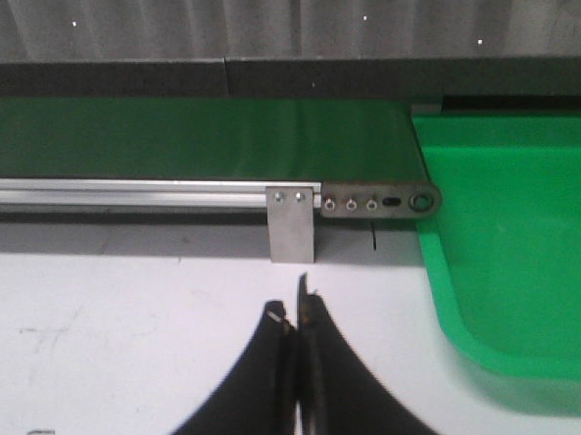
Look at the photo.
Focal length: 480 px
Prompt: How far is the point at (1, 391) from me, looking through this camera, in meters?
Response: 0.290 m

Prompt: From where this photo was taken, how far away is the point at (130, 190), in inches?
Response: 13.6 in

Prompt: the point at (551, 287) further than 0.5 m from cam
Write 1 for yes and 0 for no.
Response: 0

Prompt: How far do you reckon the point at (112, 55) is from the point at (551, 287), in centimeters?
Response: 46.7 cm

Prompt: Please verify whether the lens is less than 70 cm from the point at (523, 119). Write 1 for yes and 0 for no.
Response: 1

